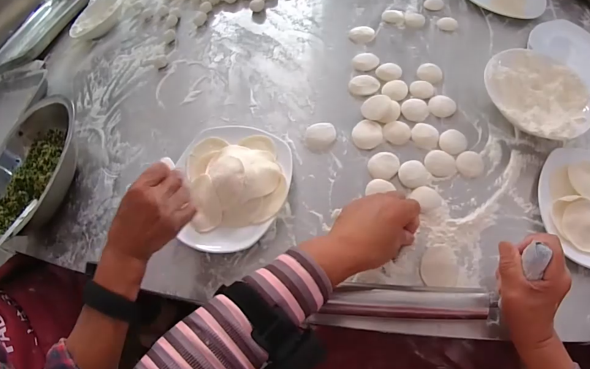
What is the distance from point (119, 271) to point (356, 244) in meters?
0.250

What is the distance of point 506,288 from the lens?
0.982 feet

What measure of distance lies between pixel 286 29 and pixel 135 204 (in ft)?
1.508

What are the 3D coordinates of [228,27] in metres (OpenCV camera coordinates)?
(-0.152, -0.315, 0.715)

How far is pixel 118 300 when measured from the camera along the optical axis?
369 millimetres

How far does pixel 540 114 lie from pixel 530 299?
299 millimetres

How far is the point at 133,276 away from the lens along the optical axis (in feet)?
1.216

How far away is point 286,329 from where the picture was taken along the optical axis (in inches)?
12.12

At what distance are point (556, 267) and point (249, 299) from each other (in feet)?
0.916

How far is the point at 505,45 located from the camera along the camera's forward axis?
567mm

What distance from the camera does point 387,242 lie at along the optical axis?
0.367m

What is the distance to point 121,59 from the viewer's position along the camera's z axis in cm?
75.3

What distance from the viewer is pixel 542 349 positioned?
10.99 inches

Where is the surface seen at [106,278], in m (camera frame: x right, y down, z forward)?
(-0.209, 0.090, 0.360)

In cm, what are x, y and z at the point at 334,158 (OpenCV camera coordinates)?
(5.3, -3.5, 50.8)

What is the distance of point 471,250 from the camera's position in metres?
0.408
